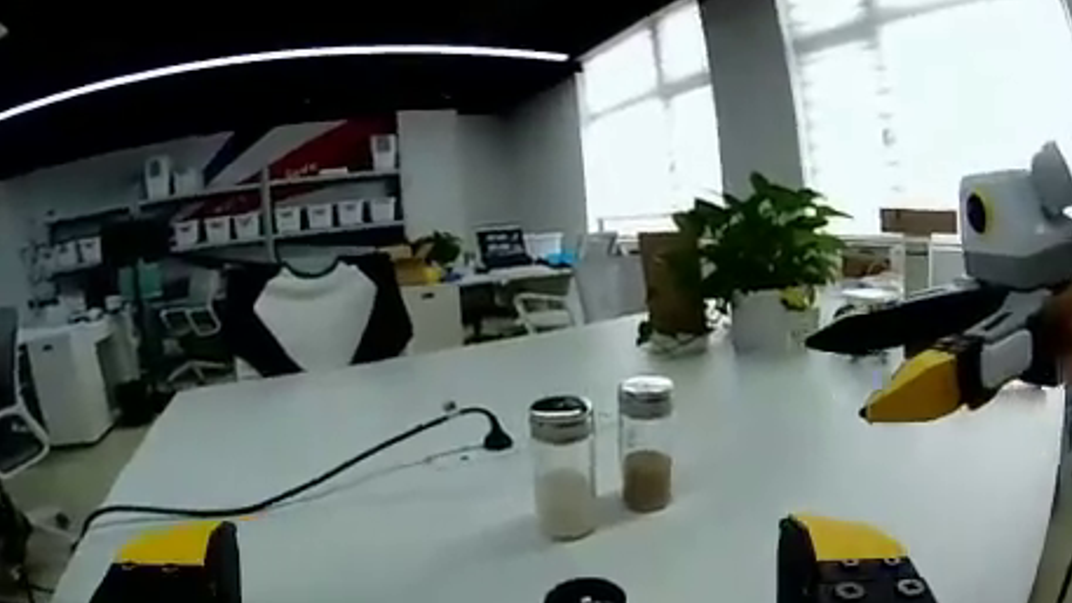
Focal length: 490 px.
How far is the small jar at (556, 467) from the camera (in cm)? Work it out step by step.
Physical size ≈ 5.2 cm
Opposite edges: (533, 469), (594, 465)
Size in the image = √((594 − 533)² + (469 − 465)²) = 61 px
Depth = focal length × physical size / size in the image = 490 × 5.2 / 61 = 41.8 cm
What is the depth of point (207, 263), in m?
4.361
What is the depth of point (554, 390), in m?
0.829
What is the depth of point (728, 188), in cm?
283.6
